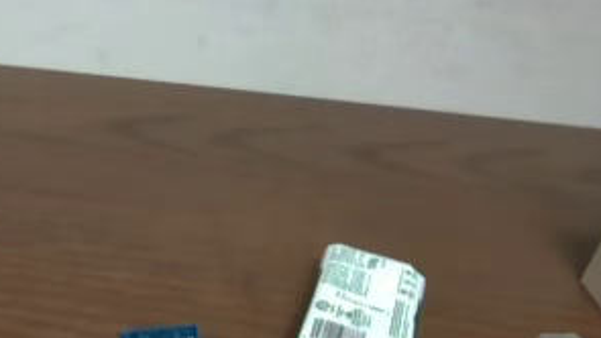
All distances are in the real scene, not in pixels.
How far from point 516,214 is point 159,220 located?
266 mm

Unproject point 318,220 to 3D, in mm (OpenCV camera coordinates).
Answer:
(11, 35, 455)

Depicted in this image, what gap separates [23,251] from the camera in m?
0.37

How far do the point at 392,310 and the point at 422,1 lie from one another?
35.0cm

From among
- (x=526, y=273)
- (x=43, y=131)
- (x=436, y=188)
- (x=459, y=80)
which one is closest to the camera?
(x=526, y=273)

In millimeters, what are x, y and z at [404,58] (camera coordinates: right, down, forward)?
(93, -102, 635)

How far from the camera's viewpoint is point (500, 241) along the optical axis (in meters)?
0.48

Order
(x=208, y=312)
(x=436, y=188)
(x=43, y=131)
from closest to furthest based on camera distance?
(x=208, y=312) < (x=43, y=131) < (x=436, y=188)

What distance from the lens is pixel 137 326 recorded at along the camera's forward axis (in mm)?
334

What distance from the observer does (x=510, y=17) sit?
0.63 meters

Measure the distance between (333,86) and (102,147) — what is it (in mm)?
243

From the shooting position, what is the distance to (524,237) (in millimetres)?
489

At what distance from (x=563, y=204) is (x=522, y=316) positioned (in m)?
0.16

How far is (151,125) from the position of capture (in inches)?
20.98

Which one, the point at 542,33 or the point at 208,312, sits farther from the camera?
the point at 542,33

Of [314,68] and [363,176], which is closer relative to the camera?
[363,176]

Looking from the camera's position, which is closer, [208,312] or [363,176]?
[208,312]

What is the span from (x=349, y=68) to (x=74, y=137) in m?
0.27

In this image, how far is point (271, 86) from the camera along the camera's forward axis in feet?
2.07

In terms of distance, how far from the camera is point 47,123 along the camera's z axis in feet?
1.65

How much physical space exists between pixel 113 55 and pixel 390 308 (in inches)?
14.70

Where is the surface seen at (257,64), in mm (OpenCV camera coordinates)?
(-42, -97, 617)

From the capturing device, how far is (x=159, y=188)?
45.3 centimetres
